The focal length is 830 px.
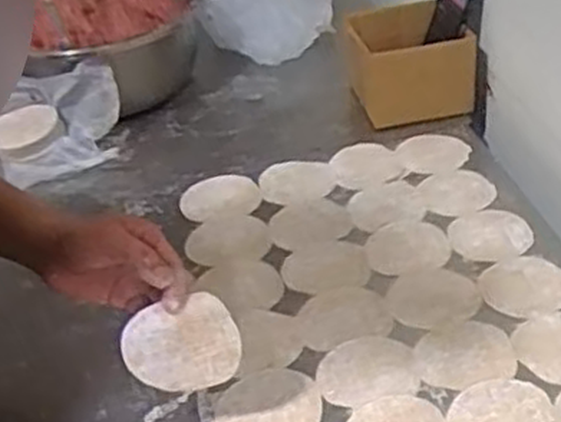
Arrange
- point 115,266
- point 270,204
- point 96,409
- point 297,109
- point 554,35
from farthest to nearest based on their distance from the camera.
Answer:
point 297,109, point 270,204, point 554,35, point 96,409, point 115,266

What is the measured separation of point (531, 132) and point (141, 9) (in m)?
0.578

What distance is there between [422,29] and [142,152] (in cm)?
37.8

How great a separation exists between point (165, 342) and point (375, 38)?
0.577m

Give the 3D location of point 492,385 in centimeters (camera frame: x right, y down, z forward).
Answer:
(17.5, 14.4, 67.1)

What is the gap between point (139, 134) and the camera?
1.088 meters

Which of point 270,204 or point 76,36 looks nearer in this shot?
point 270,204

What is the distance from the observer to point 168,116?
110.7 cm

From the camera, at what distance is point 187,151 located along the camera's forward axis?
3.427 ft

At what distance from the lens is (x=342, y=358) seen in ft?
2.375

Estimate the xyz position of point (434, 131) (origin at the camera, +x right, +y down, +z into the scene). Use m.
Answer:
(0.185, -0.096, 0.997)

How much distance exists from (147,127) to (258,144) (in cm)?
16.2

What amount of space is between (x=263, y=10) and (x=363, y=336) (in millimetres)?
639

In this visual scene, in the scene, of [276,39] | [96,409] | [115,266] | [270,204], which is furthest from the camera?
[276,39]

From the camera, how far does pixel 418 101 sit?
1.007m

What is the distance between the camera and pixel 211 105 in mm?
1122

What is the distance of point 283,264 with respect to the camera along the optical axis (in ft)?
2.749

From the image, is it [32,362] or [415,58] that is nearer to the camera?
[32,362]

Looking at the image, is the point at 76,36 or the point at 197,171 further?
the point at 76,36

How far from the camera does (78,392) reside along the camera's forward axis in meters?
0.745

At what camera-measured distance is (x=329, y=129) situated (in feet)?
3.378

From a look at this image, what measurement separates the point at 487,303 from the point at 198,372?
27.8 cm

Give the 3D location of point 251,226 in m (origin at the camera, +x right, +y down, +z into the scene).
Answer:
(-0.030, 0.016, 0.900)
